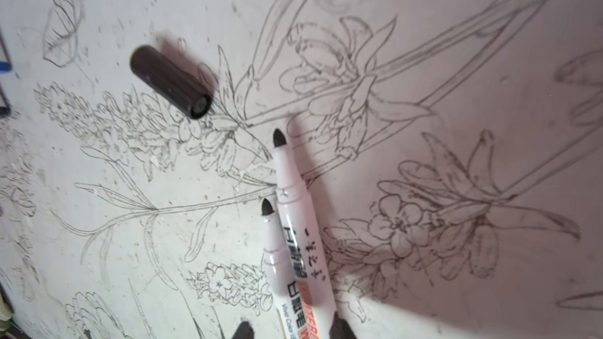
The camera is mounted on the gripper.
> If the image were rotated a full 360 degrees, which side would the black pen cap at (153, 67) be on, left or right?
Left
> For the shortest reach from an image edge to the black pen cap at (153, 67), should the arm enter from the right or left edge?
Left
